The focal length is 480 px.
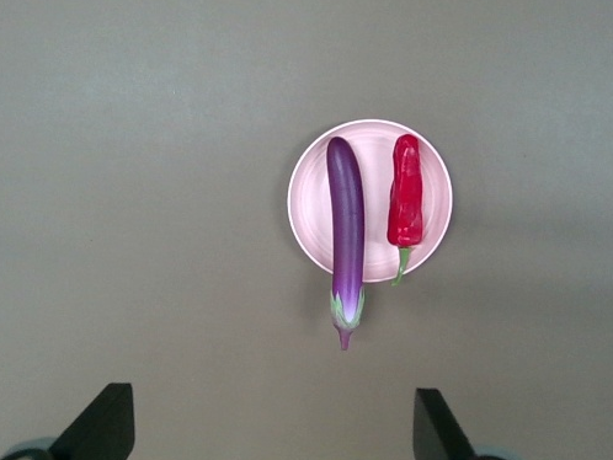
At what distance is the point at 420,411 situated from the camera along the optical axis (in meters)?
0.14

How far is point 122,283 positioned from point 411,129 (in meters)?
0.42

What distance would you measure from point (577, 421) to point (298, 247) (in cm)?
44.7

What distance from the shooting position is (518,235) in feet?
1.98

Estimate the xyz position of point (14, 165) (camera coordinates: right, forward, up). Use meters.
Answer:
(-0.379, 0.614, 0.084)

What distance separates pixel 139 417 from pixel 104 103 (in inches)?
16.98

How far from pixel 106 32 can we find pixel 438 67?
0.41 meters

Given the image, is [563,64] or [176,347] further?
[176,347]

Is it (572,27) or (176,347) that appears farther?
(176,347)

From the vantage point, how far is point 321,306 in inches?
24.81

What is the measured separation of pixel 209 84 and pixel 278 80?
85mm

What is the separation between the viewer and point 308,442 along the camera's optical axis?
0.67 metres

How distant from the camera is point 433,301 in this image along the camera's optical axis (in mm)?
623

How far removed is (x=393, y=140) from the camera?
0.58 metres

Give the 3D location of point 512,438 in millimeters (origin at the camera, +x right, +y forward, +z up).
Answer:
(284, 650, -287)

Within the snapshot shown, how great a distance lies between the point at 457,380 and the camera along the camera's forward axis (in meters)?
0.64

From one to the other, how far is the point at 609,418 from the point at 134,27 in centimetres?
79.9

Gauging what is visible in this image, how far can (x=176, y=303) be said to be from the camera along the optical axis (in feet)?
2.09

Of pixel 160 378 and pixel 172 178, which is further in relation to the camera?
pixel 160 378

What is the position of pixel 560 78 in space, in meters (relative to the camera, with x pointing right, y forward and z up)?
(0.303, 0.569, 0.182)

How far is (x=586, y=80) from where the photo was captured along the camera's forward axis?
56.8 centimetres
